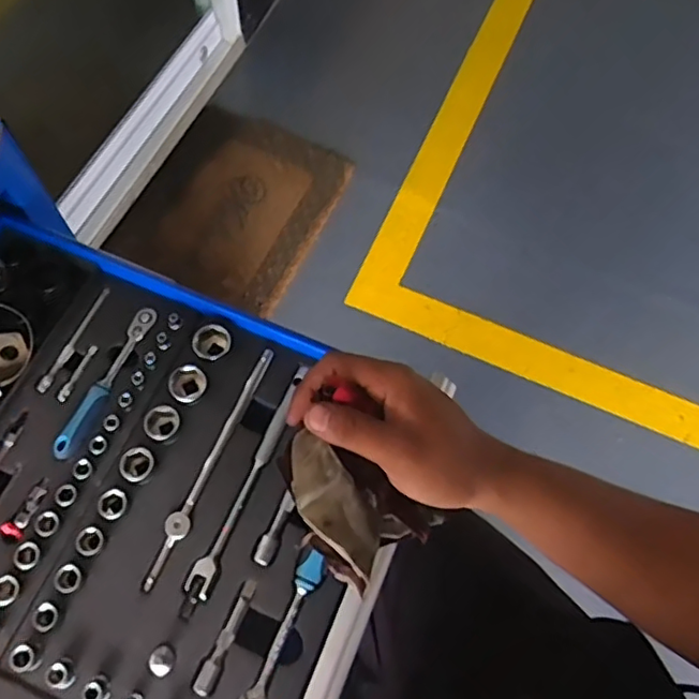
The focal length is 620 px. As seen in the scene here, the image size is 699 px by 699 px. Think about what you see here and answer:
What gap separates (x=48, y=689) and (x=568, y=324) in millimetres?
1477

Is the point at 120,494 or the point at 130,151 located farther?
the point at 130,151

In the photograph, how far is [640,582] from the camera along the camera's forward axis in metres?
0.379

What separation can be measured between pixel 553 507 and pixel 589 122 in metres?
1.273

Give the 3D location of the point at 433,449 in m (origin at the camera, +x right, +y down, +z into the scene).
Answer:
(0.050, 0.060, 0.369)

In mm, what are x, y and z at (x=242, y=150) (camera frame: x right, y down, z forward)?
(-276, -514, 1608)

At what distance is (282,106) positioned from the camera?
195.4cm

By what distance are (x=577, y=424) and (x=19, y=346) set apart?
1.198 metres

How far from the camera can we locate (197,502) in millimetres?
453

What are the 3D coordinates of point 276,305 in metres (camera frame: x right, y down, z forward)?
(-0.173, -0.105, 1.465)

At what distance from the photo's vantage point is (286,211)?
1548mm

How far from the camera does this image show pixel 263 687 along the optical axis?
1.359 feet

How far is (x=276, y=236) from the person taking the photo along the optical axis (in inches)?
59.91

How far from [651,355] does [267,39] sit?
1.433 m

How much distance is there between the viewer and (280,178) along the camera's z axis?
157.9 cm

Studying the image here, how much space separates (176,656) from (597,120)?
1412 millimetres

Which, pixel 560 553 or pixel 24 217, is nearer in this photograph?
pixel 560 553

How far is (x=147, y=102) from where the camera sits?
1590 mm

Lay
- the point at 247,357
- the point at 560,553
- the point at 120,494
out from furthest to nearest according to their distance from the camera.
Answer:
1. the point at 247,357
2. the point at 120,494
3. the point at 560,553

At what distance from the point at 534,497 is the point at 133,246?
1240mm

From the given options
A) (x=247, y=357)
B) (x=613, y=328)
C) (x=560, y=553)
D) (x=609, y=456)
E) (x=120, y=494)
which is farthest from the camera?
(x=613, y=328)

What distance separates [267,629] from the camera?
1.404 feet

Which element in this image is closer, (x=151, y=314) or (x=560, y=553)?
(x=560, y=553)
